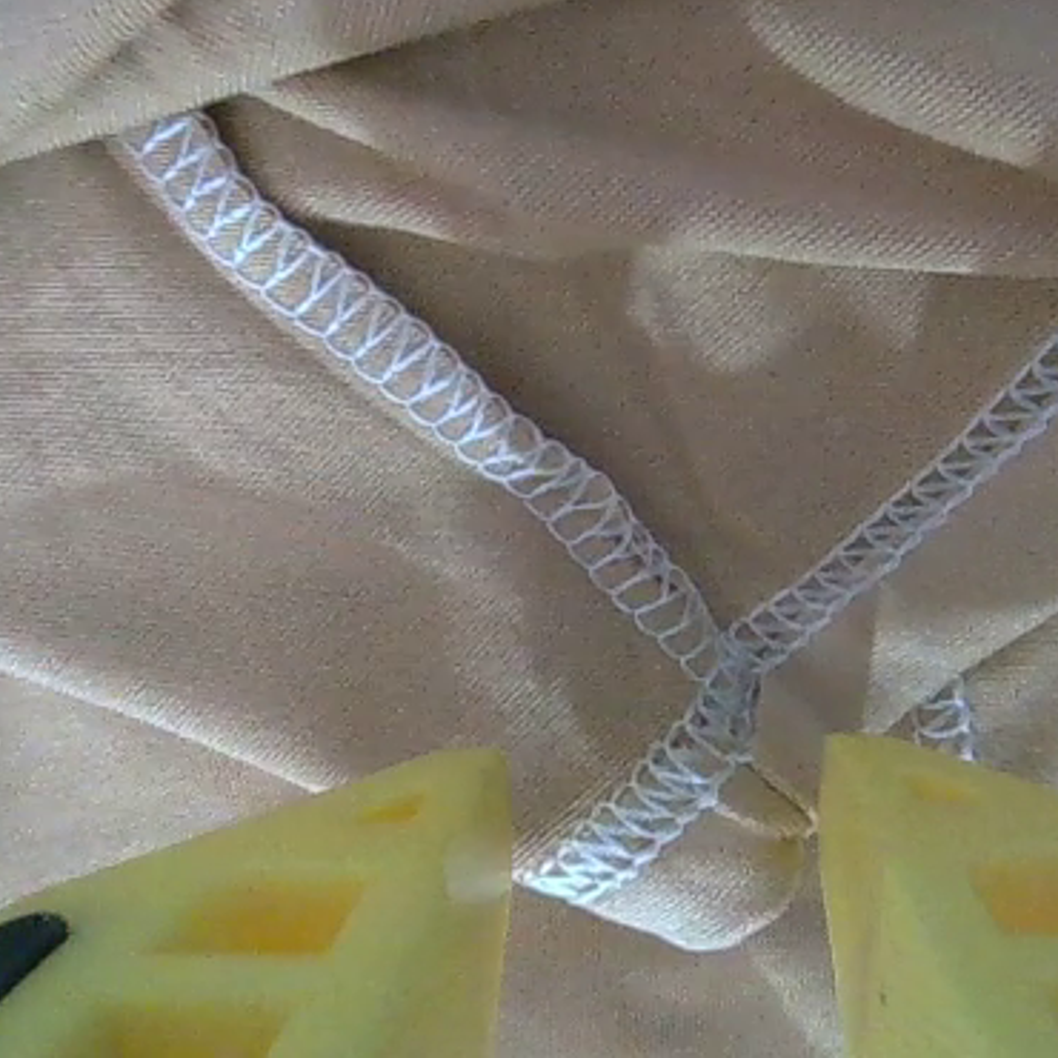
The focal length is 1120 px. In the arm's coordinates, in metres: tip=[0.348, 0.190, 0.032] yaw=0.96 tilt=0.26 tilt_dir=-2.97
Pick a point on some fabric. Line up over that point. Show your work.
Fabric: pixel (742, 50)
Going straight down, the gripper lands at: (666, 792)
Error right in the picture: about 0.006 m
Error up in the picture: about 0.060 m
Picture right, in the arm's axes = (cos(yaw), sin(yaw)) = (cos(0.96), sin(0.96)) = (0.574, 0.819)
Picture up, in the arm's axes = (-sin(yaw), cos(yaw)) = (-0.819, 0.574)
Move = error right * picture right + error up * picture up = 0.006 * (0.574, 0.819) + 0.060 * (-0.819, 0.574) = (-0.046, 0.039) m
New position = tip + move = (0.348, 0.190) + (-0.046, 0.039) = (0.302, 0.229) m
Distance to move = sqrt((-0.046)^2 + 0.039^2) = 0.060 m
Lined up before moving (within 0.02 m)? 0.060 >= 0.02, so no
